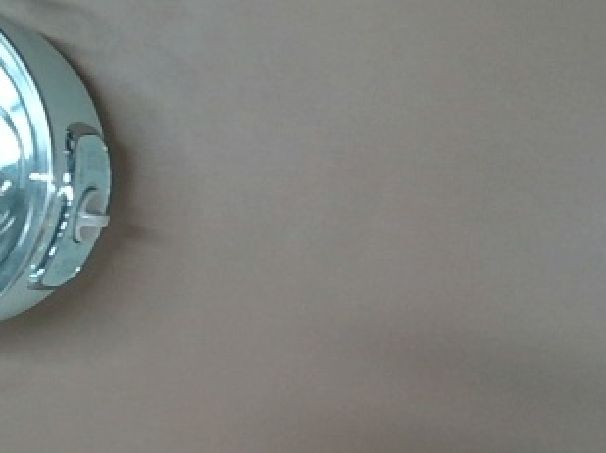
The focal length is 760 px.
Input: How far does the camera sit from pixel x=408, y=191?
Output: Approx. 620 millimeters.
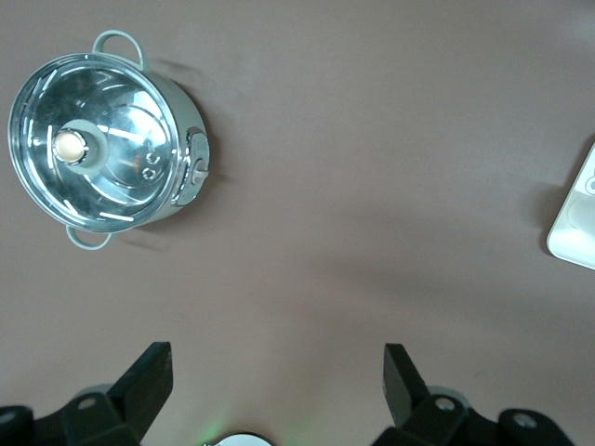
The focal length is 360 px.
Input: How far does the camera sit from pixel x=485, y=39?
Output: Approx. 559 millimeters.
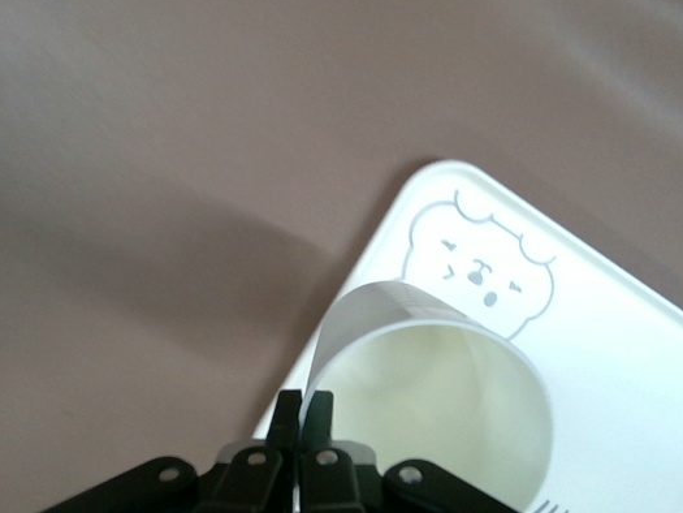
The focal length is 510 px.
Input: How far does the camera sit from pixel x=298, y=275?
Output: Approx. 285 millimeters.
